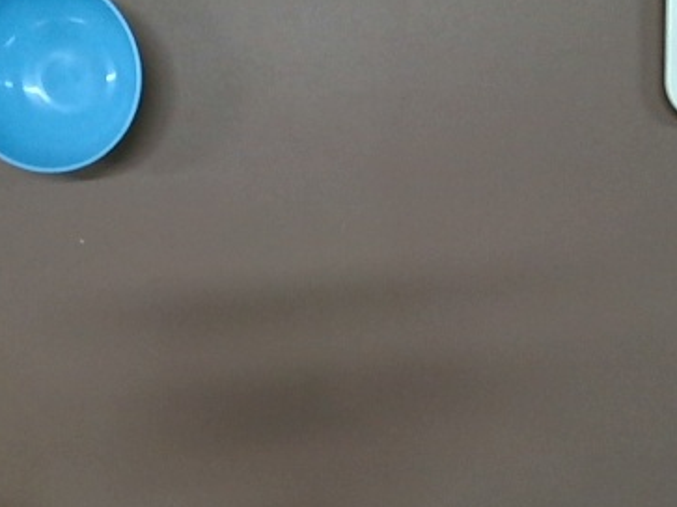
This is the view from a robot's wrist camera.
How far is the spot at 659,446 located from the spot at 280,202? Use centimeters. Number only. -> 36.6
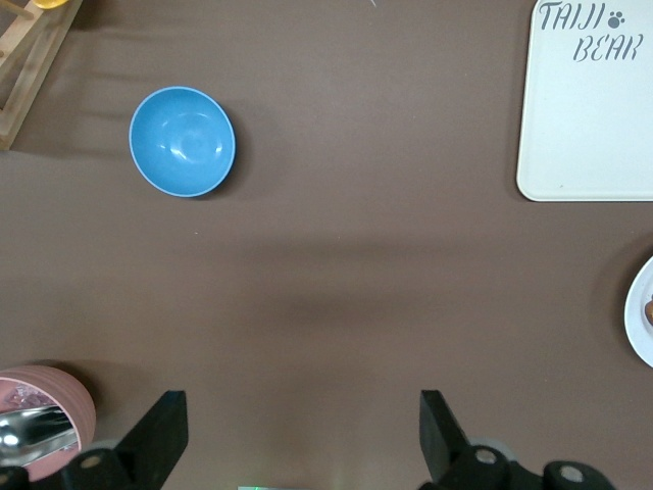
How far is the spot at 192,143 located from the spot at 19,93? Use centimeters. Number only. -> 23.4
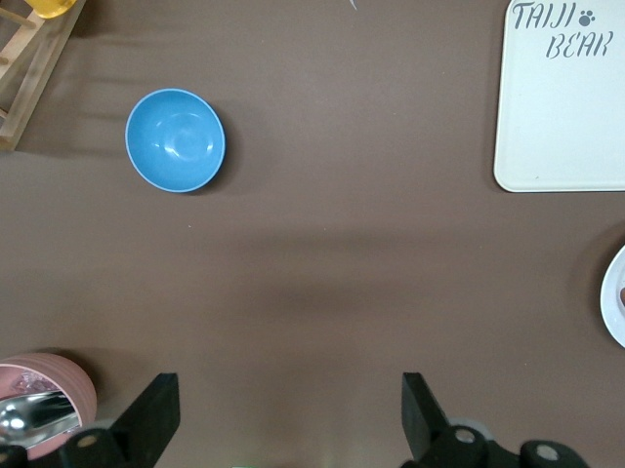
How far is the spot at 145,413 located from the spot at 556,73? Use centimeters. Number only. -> 60.5
